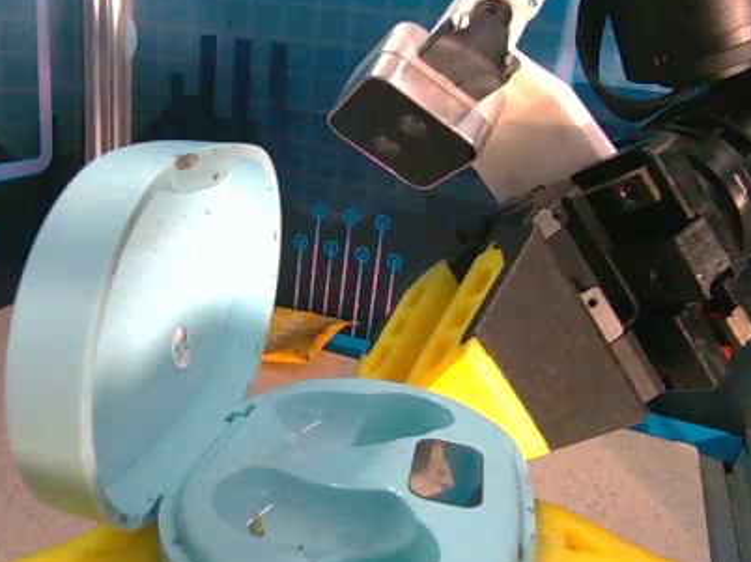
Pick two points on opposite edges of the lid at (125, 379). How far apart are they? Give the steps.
Real size ≈ 3.7 cm
Opposite edges: (91, 515), (185, 142)
Size in pixels = √((185 - 91)² + (515 - 142)²) = 385 px
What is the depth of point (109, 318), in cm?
7.8
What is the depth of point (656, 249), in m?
0.186
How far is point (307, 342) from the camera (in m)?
0.734
